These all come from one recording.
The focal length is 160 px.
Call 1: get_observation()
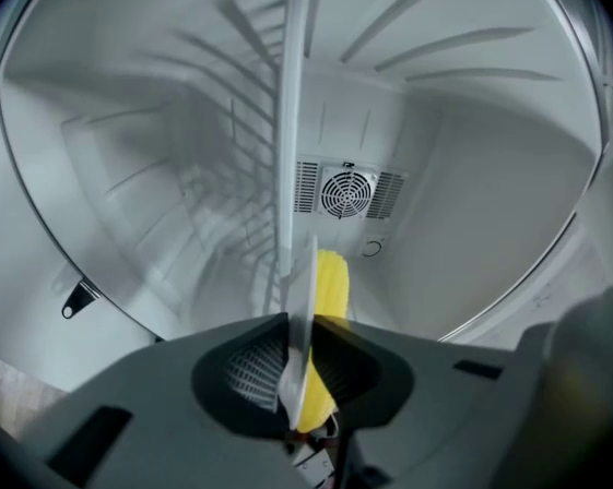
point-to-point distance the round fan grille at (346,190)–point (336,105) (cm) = 12.2
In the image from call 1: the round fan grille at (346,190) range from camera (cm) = 24.5
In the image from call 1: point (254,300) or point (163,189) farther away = point (254,300)
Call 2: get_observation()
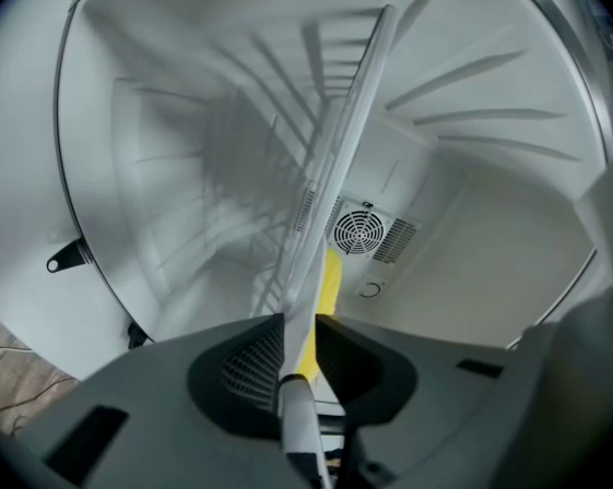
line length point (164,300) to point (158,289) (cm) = 2.5
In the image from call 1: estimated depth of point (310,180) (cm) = 23.7
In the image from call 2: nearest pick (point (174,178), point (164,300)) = point (174,178)
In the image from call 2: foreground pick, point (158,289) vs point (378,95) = point (378,95)
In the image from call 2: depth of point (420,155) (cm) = 18.6
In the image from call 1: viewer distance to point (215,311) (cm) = 26.7
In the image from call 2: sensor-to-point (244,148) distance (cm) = 20.9
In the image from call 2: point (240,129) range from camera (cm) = 19.3
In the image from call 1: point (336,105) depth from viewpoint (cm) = 16.5
